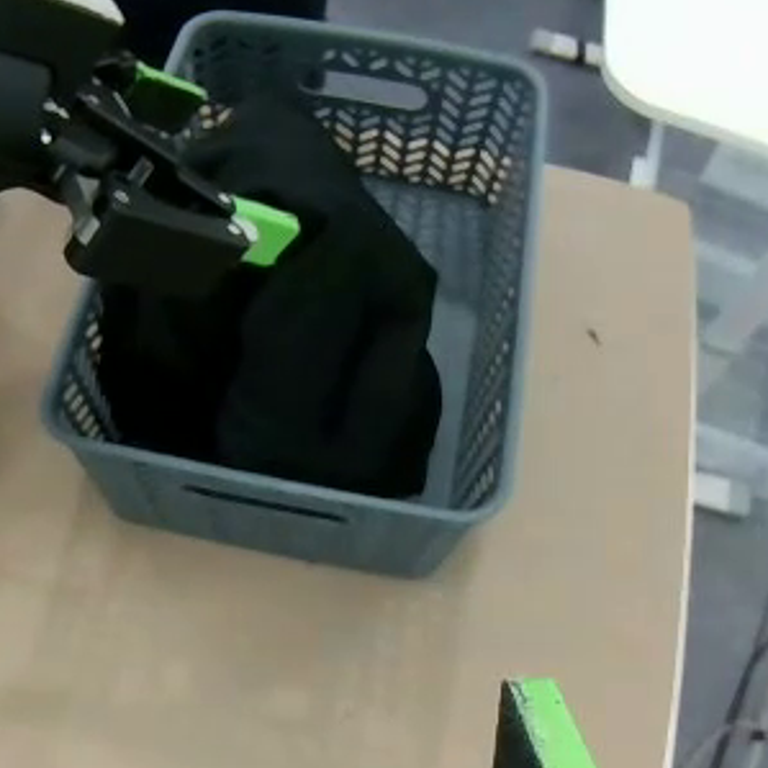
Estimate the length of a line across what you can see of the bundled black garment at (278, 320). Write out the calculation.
True span ≈ 16.9 cm
Endpoints: (248, 467), (318, 128)
Span in pixels = √((318 - 248)² + (467 - 128)²) = 346 px
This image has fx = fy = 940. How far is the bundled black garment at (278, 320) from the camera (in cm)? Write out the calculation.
Distance from the camera = focal length · true span / span in pixels = 940 · 16.9 / 346 = 45.9 cm
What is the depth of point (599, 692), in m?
0.50
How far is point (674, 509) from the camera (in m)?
0.54
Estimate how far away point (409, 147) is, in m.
0.60
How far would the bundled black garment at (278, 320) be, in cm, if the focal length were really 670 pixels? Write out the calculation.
Distance from the camera = focal length · true span / span in pixels = 670 · 16.9 / 346 = 32.7 cm
